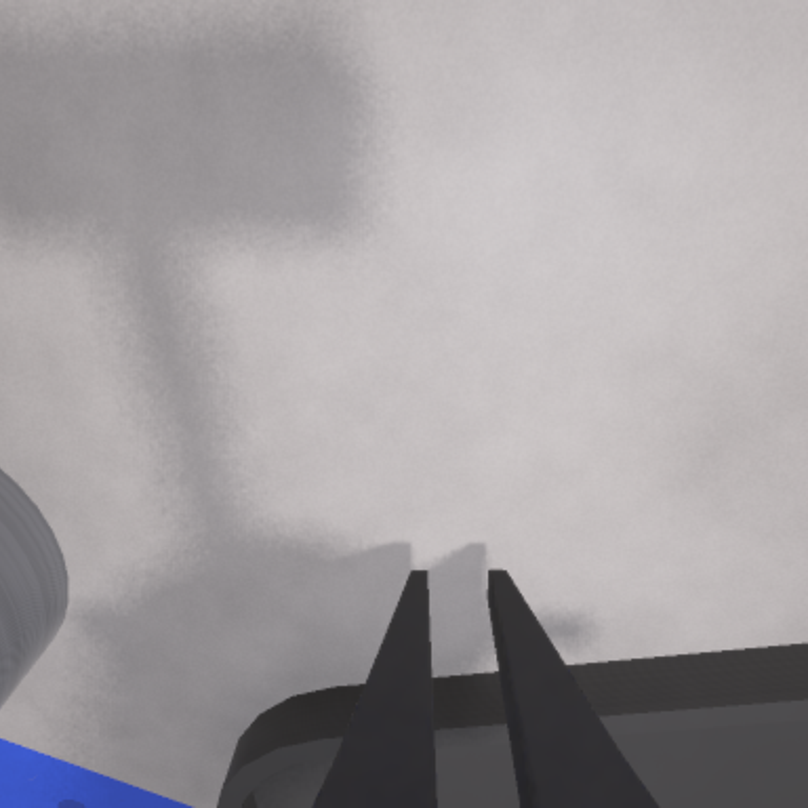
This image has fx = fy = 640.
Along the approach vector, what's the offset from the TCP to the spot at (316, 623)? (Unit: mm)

15

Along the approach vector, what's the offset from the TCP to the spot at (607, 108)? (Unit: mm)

12

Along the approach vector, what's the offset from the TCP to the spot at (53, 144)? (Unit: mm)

19

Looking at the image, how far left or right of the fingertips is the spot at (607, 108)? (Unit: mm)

26 to the right

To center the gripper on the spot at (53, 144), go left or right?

left

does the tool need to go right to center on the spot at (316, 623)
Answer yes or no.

no

